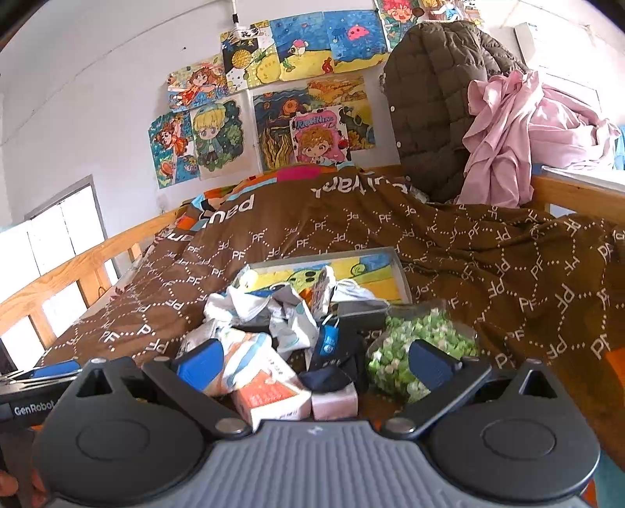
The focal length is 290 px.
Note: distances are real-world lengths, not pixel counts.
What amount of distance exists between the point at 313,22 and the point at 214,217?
1059 millimetres

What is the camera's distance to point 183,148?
4.056ft

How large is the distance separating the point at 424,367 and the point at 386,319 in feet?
0.939

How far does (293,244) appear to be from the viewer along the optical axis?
75.8 centimetres

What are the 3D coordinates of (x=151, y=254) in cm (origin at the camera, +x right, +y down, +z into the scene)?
(-50.9, -5.2, 79.3)

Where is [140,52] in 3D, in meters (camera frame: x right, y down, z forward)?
(-0.962, -1.193, 1.015)

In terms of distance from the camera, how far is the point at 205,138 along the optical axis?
1.220 meters

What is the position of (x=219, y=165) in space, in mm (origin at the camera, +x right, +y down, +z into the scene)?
(-463, -508, 1268)

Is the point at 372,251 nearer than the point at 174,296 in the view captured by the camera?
No

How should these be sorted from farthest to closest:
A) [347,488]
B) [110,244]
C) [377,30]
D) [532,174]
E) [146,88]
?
[146,88]
[377,30]
[110,244]
[532,174]
[347,488]

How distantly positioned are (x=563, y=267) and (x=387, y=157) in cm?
107.7

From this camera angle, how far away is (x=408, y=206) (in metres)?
0.705

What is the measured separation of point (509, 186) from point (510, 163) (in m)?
0.054

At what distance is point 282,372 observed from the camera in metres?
0.347

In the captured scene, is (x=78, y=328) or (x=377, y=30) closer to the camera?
(x=78, y=328)

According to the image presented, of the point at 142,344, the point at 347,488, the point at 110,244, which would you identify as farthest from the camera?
the point at 110,244

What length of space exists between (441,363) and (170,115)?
1.561m

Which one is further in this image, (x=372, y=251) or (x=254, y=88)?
(x=254, y=88)

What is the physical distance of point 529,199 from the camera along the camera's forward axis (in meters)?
0.486

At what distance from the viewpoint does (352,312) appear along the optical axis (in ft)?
1.423

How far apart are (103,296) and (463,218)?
2.988 ft

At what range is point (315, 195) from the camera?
84.9 cm

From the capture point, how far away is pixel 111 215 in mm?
1364
